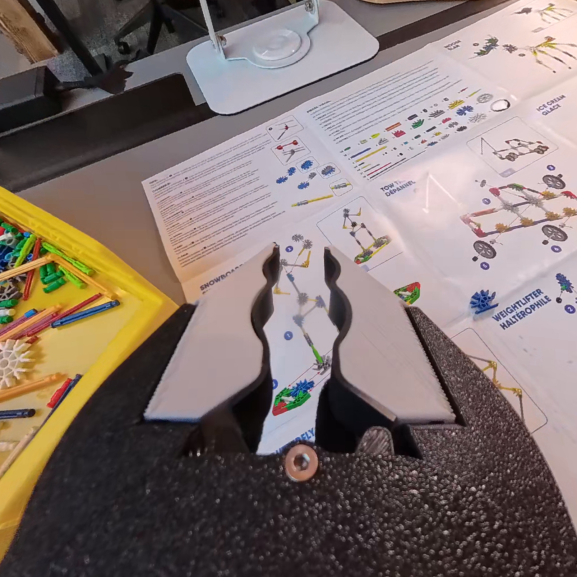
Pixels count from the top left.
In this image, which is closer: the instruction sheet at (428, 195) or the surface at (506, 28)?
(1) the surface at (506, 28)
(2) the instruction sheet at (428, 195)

2

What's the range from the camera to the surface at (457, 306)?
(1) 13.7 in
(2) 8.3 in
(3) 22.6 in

2

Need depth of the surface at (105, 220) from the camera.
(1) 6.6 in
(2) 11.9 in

2

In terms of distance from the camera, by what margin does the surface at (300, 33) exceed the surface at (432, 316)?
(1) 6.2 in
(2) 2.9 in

1

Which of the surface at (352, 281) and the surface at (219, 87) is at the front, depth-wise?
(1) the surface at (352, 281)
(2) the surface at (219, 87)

1

